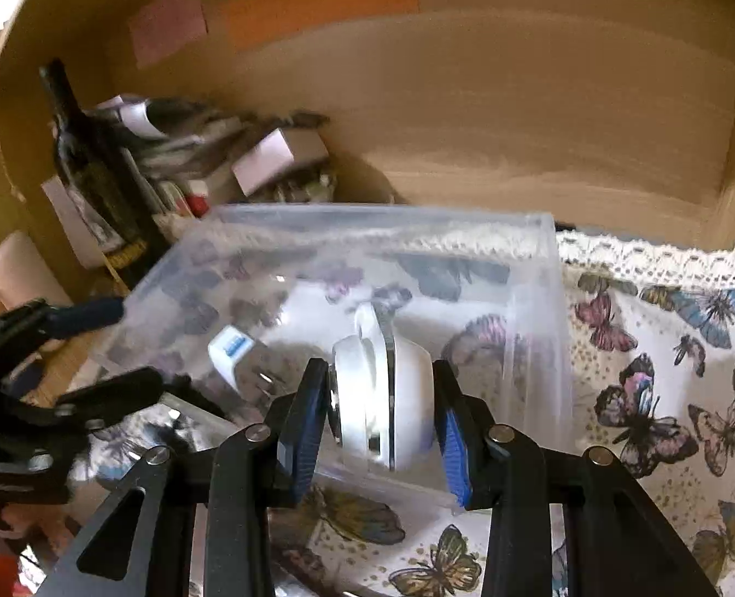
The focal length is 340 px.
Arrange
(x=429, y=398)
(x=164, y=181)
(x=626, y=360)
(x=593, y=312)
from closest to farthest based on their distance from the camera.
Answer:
(x=429, y=398) → (x=626, y=360) → (x=593, y=312) → (x=164, y=181)

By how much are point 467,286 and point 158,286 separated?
22.8 cm

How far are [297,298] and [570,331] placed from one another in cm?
20.7

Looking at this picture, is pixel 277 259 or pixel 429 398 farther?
pixel 277 259

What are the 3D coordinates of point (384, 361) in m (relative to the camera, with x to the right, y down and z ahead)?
(0.005, 0.019, 0.099)

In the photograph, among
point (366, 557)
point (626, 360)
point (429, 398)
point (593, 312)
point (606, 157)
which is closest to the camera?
point (429, 398)

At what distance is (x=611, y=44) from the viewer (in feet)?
0.523

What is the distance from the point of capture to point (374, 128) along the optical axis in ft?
1.000

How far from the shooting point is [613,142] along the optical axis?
22.2 cm

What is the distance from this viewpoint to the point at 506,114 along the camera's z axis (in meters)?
0.249

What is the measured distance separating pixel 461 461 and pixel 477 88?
28.9cm

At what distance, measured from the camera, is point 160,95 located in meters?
0.337

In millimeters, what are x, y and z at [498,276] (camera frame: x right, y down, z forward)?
(101, -17, 247)

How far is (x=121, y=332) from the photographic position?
0.281 m

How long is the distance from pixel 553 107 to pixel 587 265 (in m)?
0.141

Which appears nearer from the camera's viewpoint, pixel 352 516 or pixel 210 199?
pixel 352 516

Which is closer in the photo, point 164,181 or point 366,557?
point 366,557

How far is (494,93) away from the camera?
240 mm

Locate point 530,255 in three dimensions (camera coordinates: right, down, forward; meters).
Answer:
(0.132, -0.034, 0.251)

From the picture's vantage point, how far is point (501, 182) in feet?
0.982

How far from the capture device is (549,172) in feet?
0.890

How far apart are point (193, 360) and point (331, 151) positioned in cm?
24.9

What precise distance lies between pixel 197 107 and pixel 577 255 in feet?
1.398
